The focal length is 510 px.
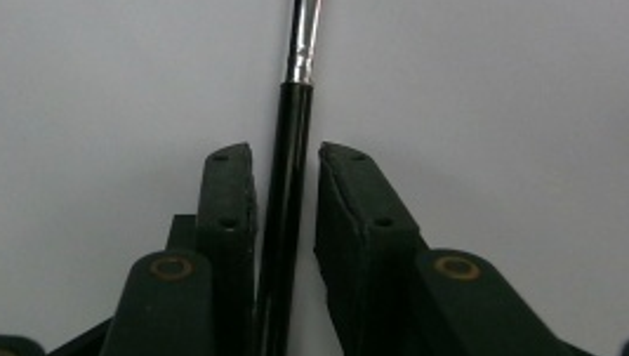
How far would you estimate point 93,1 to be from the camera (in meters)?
0.113

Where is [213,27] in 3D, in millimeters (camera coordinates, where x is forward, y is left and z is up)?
(117, 24, 35)

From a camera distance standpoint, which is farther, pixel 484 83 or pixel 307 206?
pixel 484 83

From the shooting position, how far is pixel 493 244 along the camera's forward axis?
120mm

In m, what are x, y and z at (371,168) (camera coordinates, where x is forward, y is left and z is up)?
(0.087, -0.009, 0.002)

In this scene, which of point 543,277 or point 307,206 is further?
point 543,277

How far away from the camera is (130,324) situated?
0.056m

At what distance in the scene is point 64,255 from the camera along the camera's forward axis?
104 mm

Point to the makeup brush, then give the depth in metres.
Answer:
(298, 109), 0.101 metres

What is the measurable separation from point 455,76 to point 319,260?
6.0 cm

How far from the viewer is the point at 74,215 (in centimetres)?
10.6

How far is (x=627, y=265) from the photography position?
12.4 cm

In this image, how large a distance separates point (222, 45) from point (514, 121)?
0.229 ft

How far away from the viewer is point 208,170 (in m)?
0.084

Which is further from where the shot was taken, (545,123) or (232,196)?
(545,123)

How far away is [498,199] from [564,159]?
0.019m

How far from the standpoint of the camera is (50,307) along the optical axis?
4.03 inches

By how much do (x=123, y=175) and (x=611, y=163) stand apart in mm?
111
